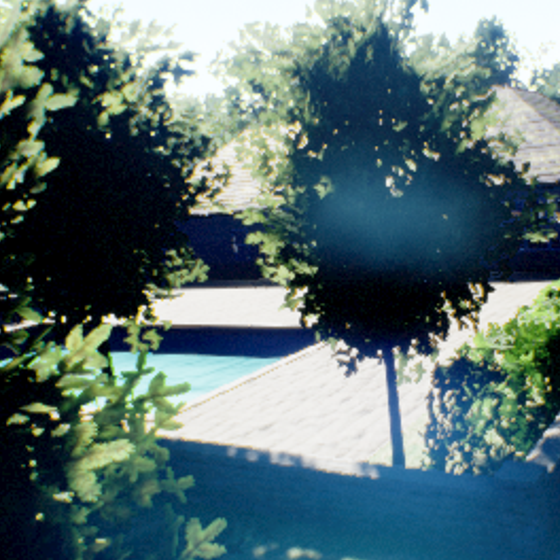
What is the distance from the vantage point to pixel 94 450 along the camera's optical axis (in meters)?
3.76

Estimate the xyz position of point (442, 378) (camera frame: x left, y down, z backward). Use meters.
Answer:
(-2.09, 1.27, -8.42)

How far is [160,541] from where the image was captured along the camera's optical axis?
864cm

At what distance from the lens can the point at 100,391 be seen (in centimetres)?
475

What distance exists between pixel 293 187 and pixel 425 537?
14.6 ft

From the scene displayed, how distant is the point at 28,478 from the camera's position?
382 centimetres

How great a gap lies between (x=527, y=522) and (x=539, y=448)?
3.89 feet

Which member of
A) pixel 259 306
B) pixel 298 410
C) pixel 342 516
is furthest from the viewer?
pixel 259 306

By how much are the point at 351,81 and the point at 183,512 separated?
19.7 feet

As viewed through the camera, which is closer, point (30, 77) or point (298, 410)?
point (30, 77)

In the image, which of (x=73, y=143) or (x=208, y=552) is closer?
(x=208, y=552)

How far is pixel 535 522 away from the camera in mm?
6543

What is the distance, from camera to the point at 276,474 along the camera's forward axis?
862 centimetres

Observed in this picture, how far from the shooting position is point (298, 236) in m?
8.16

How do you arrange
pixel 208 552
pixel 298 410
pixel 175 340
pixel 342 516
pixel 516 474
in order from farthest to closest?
pixel 175 340 > pixel 298 410 > pixel 342 516 > pixel 516 474 > pixel 208 552

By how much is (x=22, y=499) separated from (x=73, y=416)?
2.72ft

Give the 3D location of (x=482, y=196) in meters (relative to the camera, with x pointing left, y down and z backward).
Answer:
(-2.37, -0.96, -7.64)

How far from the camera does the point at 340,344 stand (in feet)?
58.5

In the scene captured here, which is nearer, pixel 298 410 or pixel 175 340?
pixel 298 410

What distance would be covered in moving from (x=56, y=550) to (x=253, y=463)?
408 centimetres

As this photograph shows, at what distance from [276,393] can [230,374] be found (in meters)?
8.90

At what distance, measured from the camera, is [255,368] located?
22.3 m

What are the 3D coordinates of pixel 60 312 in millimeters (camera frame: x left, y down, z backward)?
(3433, 561, -11598)
